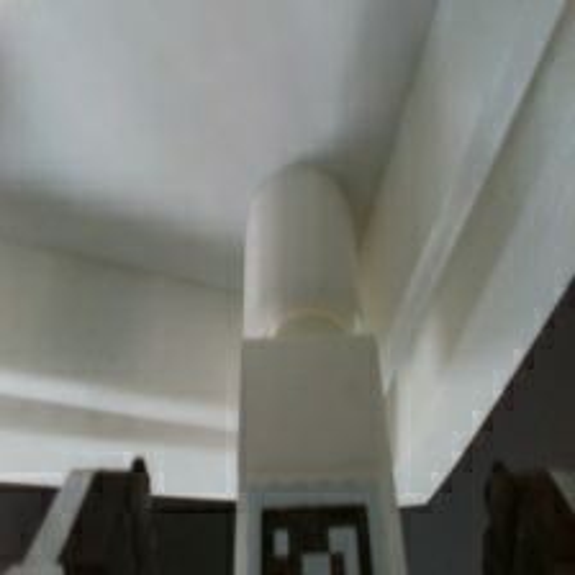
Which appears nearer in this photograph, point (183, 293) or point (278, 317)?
point (278, 317)

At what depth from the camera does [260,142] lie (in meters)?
0.11

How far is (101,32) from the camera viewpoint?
9.5 centimetres

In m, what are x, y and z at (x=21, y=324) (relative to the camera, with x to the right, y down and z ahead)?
(-0.076, 0.007, 0.115)

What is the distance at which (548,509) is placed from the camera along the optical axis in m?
0.07

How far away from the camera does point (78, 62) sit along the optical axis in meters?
0.10

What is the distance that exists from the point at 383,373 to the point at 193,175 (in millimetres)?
63

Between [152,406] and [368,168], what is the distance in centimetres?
7.4

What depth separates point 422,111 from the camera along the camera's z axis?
10.0 centimetres

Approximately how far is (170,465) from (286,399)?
0.214 feet

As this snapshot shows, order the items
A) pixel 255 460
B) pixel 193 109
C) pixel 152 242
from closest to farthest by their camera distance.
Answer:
pixel 255 460 → pixel 193 109 → pixel 152 242

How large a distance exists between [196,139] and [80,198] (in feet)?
0.12

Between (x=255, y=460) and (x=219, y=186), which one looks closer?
(x=255, y=460)

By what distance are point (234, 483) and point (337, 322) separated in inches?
2.51

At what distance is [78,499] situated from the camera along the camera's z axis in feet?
0.25

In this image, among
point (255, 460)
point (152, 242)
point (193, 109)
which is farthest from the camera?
point (152, 242)

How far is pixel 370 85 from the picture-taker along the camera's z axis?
10.4 cm

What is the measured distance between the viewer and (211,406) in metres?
0.12

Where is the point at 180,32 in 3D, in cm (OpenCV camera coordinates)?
(-2.6, -3.3, 9.6)

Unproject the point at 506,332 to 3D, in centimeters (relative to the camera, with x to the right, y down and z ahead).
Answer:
(5.6, 0.7, 10.6)

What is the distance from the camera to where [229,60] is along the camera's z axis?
10.0 centimetres

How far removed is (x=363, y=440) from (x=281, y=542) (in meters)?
0.02
